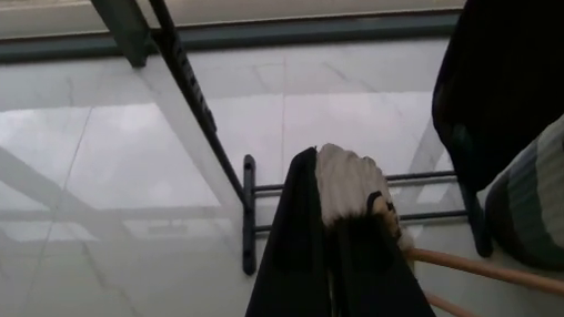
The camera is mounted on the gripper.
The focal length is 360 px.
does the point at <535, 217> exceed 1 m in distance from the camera No.
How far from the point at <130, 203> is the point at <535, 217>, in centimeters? Straight line: 99.1 cm.
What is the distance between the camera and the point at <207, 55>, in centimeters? I'd estimate 124.6 cm.
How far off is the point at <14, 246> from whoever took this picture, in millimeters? Its depth is about 959 mm.
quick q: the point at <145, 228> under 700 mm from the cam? No.
